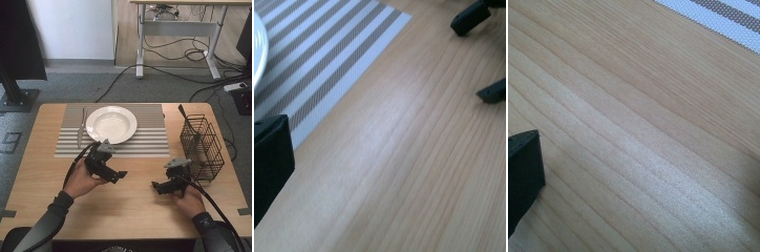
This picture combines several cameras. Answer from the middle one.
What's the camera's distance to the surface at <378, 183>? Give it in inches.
approximately 7.4 inches
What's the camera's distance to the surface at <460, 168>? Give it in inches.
approximately 7.7 inches
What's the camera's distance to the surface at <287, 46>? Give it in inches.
approximately 10.1 inches
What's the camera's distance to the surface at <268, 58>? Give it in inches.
approximately 9.8 inches
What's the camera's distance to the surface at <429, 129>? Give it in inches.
approximately 8.3 inches
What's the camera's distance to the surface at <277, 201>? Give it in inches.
approximately 7.2 inches
